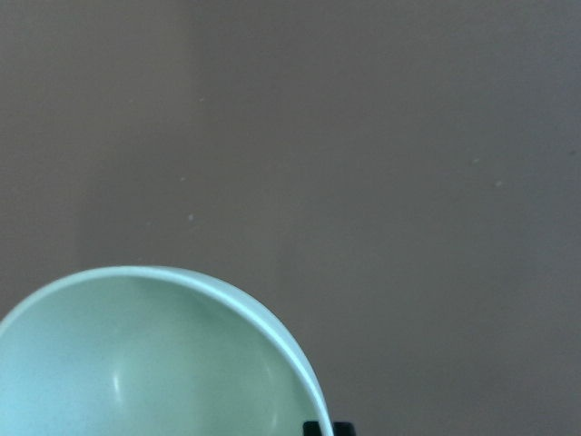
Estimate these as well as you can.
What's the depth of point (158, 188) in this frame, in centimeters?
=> About 23.1 cm
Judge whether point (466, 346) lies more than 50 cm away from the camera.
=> Nope
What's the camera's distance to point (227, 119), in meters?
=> About 0.216 m
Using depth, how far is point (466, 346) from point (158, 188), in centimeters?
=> About 17.8 cm
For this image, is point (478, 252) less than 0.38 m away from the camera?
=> Yep
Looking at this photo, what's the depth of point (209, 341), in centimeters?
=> About 18.6 cm
